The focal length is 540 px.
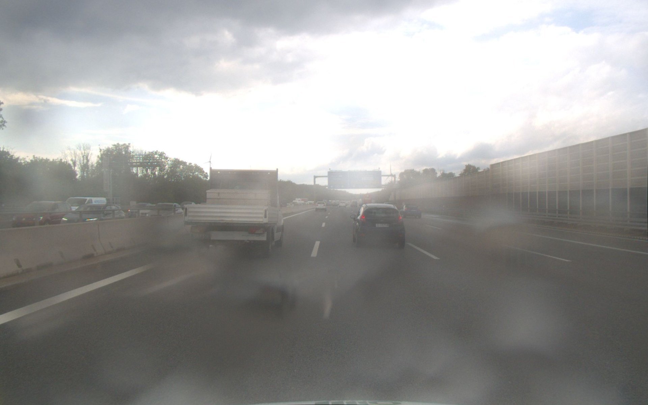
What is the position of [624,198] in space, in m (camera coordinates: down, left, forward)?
(-0.01, -17.41, 32.15)

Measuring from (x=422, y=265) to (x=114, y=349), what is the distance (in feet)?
30.3

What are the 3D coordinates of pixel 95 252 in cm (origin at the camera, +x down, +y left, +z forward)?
(124, 574, 1334)

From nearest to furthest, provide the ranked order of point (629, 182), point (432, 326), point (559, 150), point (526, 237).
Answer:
point (432, 326) < point (526, 237) < point (629, 182) < point (559, 150)

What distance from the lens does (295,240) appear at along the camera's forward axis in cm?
2146

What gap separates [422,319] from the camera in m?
7.27

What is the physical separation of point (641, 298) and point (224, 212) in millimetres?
8062

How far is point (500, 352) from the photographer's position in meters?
5.85

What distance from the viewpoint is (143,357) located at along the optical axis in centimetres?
540

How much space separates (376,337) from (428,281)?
4851 millimetres

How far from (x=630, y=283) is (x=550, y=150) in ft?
112

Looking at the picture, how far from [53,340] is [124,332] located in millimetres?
742

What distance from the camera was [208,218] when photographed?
11730 millimetres

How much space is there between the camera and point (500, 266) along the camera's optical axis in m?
13.8

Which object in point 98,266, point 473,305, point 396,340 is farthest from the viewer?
point 98,266

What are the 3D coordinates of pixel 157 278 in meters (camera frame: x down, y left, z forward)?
(1.47, 3.33, 10.54)

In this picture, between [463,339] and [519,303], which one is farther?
[519,303]

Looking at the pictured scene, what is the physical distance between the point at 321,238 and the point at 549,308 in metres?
15.0

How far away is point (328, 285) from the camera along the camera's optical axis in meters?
10.1

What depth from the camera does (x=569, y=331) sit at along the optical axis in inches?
262

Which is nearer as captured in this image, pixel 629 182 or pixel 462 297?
pixel 462 297

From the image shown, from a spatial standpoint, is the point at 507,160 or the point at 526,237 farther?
the point at 507,160

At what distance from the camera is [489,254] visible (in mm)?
16935
